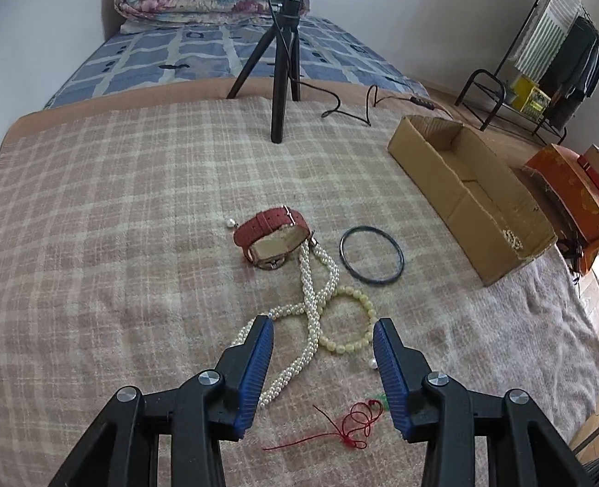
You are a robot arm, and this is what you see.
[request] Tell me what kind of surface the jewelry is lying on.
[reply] It is lying on a beige plaid cloth.
[request] I want the one farther from the camera, the surface at <178, 461> or the blanket at <90, 238>.
[reply] The blanket at <90, 238>.
[request] Estimate the distance that separates the blanket at <90, 238> and the surface at <422, 147>.
[reply] 399 mm.
[request] Which one's nearer, the surface at <236, 304> or the surface at <331, 40>?
[reply] The surface at <236, 304>.
[request] What is the distance between the camera and the surface at <537, 106>?
[reply] 1457 mm.
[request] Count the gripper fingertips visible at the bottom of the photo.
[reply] There are two gripper fingertips.
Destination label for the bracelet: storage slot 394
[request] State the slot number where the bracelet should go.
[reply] The bracelet should go in storage slot 394.
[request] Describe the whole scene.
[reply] A watch with a red strap, a twisted strand of white beads, a pale beaded bracelet, a dark ring-shaped bangle and a tangle of red string lie in front of a robot gripper. An open cardboard box sits to the right, and the black legs of a stand are at the back. Beyond them are a blue patterned bed and a rack with clothes hanging on it.
